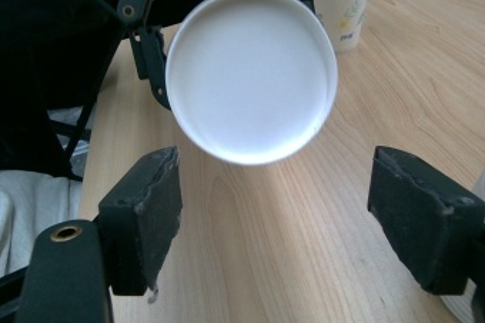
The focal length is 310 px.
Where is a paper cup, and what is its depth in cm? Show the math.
Pixel: (251, 69)
Edges: (189, 137), (311, 14)
Span in pixels = sqrt((311 - 189)^2 + (137 - 14)^2) = 173 px
Actual span ≈ 5.6 cm
Distance = focal length * actual span / span in pixels = 310 * 5.6 / 173 = 10.0 cm
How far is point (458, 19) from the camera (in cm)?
36.0
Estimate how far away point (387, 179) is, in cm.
8.9
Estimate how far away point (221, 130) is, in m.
0.110
